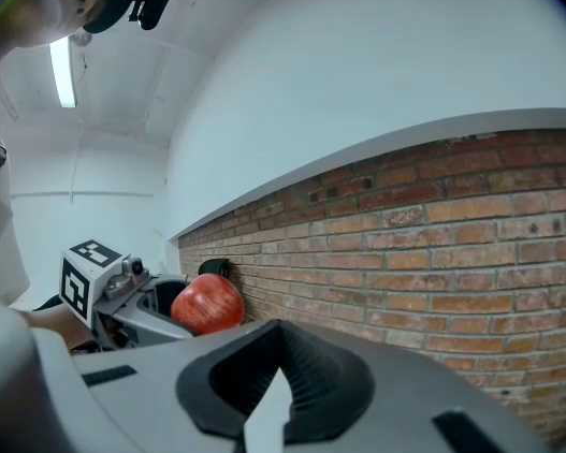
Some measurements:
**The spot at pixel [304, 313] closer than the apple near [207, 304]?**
no

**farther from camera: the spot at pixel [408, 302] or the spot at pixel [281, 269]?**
I think the spot at pixel [281, 269].

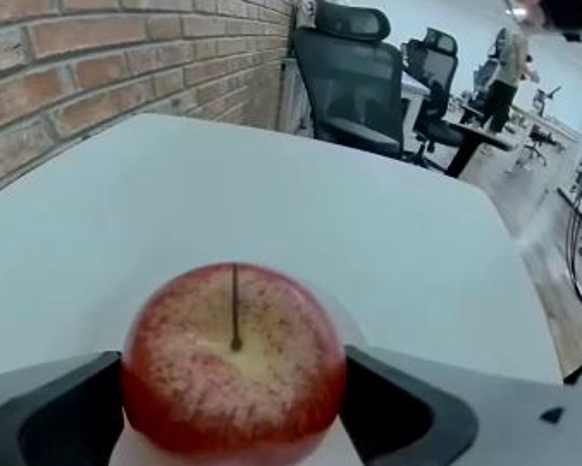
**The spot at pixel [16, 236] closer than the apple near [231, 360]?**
no

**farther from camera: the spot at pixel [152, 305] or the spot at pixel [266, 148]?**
I think the spot at pixel [266, 148].

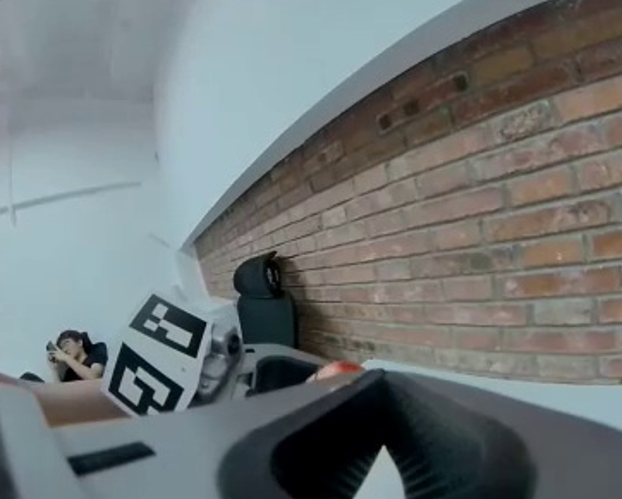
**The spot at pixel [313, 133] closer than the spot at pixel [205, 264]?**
yes

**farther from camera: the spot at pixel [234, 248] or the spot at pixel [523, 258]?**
I think the spot at pixel [234, 248].

